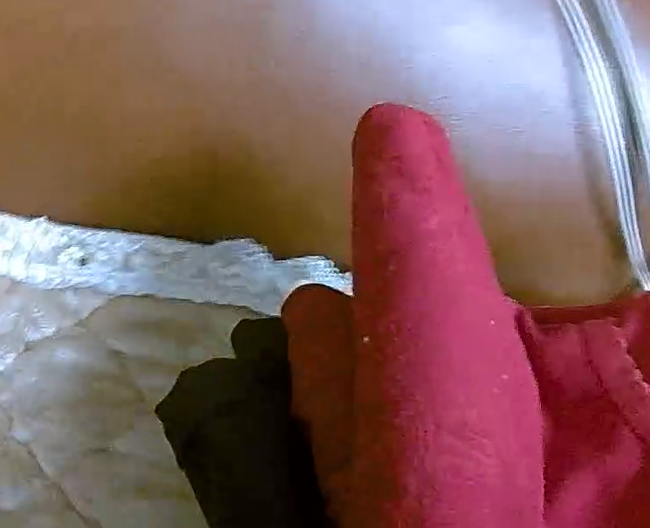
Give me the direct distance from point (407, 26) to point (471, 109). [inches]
~2.0 in
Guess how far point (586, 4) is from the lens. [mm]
Close to 293 mm.
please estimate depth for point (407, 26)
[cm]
28.6 cm, roughly.
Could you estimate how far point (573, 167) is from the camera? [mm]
Looks like 319 mm.
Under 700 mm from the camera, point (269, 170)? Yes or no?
Yes.
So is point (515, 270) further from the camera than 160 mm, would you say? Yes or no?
Yes.
